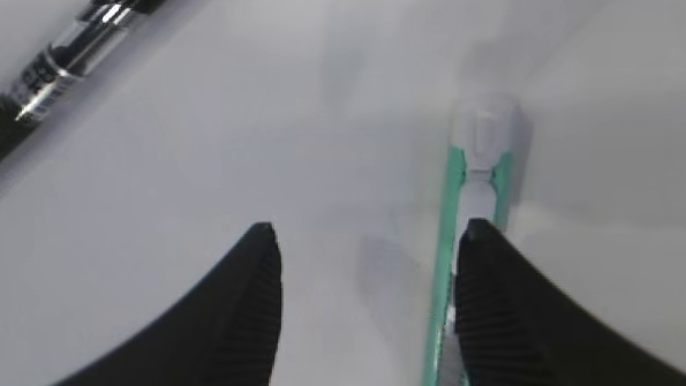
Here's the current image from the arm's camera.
[request] I'm aiming for the knife at <475, 166>: left or right from here?
[reply] right
[request] How far forward is the knife at <475, 166>, measured from the fingertips along where the gripper points?
[reply] 1.9cm
